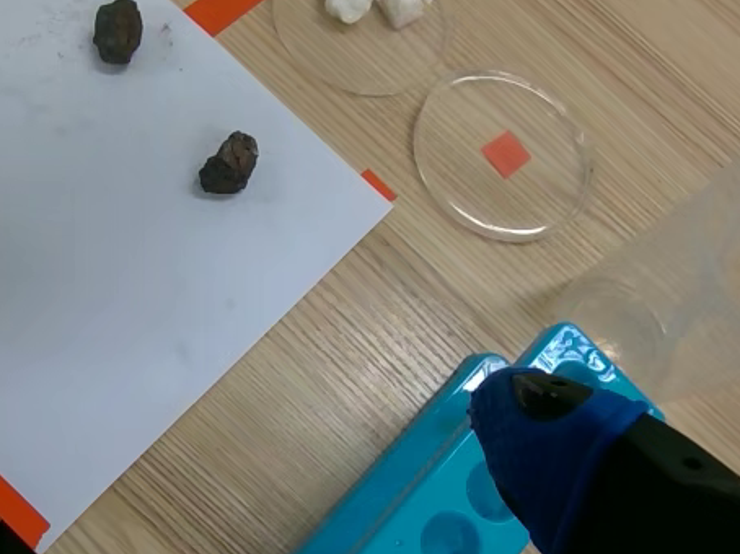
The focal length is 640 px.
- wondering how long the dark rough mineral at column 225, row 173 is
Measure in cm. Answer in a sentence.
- Measured along its longest side, the dark rough mineral at column 225, row 173 is about 2.9 cm.
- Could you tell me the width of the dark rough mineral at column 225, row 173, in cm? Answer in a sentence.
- The true width of the dark rough mineral at column 225, row 173 is 1.7 cm.
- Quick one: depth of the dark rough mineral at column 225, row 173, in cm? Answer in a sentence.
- The range from the camera to the dark rough mineral at column 225, row 173 is 26.8 cm.
